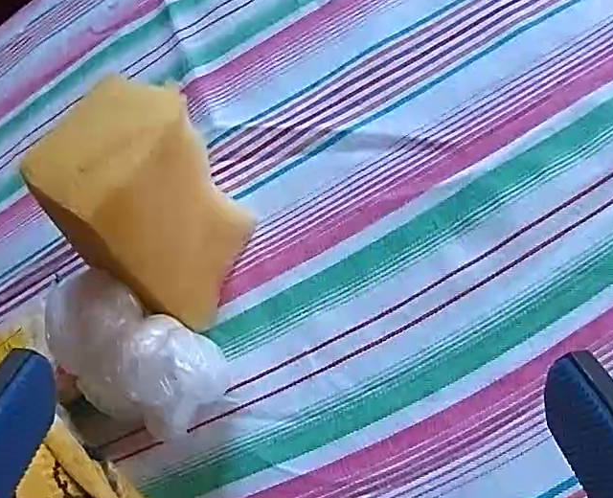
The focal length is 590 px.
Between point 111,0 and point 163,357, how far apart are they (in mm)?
246

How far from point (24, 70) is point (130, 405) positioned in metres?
0.250

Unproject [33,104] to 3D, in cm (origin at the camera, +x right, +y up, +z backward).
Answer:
(-16.1, 8.1, -31.2)

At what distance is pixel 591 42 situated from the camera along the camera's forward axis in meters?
0.201

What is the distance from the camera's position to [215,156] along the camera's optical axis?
9.73 inches

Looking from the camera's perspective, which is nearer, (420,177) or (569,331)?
(569,331)

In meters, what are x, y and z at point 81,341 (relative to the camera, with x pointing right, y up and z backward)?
(-0.077, -0.033, -0.191)

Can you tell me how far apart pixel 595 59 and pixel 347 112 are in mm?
102

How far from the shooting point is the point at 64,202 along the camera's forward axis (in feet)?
0.537

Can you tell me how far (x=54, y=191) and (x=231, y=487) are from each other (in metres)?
0.113

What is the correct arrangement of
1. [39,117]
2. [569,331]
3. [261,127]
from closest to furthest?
1. [569,331]
2. [261,127]
3. [39,117]

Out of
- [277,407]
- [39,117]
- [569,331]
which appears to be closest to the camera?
[569,331]

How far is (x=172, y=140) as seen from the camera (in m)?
0.181

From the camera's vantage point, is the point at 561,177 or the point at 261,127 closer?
the point at 561,177

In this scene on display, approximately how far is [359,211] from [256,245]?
4.2cm

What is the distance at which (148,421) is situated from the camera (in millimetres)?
187

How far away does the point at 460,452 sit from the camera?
0.552 feet

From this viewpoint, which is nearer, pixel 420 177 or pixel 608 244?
pixel 608 244

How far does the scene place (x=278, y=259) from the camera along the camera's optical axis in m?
0.218

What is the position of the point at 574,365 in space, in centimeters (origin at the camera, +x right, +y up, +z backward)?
(4.9, -2.3, -10.1)

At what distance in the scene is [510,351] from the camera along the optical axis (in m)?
0.174

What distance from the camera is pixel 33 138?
300mm
